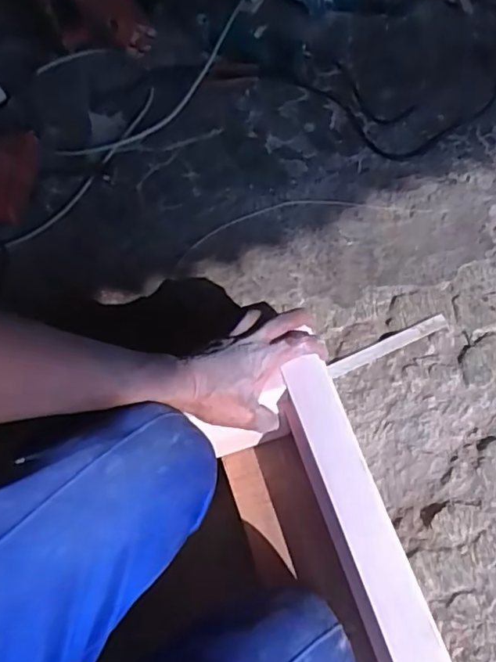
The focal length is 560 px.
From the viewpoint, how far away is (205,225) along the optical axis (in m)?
0.92

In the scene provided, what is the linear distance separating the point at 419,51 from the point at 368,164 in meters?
0.30

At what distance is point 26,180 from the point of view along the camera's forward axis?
996 mm

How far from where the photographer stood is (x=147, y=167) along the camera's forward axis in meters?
1.00

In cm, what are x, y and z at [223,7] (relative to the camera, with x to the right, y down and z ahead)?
(-3.2, -58.8, 115.5)

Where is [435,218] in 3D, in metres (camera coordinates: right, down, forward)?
(0.294, -0.162, 0.863)

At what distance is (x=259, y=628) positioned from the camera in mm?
430

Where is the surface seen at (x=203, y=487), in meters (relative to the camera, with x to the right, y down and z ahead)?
(-0.035, 0.138, 0.471)

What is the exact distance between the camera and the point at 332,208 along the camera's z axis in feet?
2.94

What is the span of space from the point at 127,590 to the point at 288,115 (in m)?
0.85

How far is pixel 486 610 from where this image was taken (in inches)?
22.56

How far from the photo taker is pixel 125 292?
86.8 cm

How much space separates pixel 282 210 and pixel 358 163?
0.505ft

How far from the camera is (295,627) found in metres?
0.42

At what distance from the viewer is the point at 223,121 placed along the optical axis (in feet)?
3.39

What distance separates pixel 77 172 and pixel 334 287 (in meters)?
0.49

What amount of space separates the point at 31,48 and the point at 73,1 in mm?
138

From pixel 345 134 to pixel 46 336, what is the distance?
2.338 ft
